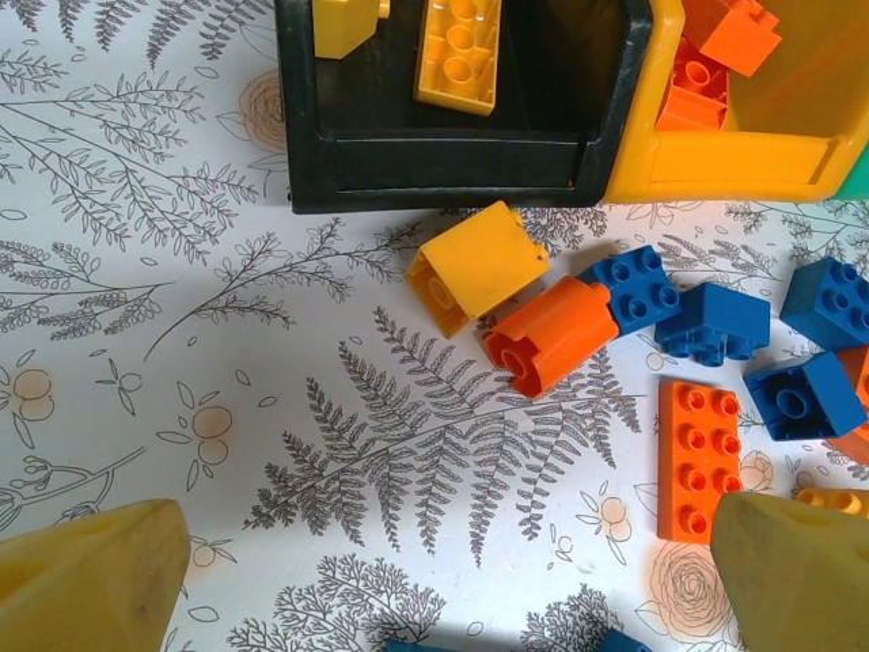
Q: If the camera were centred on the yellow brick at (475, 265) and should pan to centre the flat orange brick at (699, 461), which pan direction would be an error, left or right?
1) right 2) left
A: 2
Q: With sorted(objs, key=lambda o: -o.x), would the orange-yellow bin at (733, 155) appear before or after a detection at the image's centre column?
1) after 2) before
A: 2
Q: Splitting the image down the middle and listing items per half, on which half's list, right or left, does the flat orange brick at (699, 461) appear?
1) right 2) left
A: 1
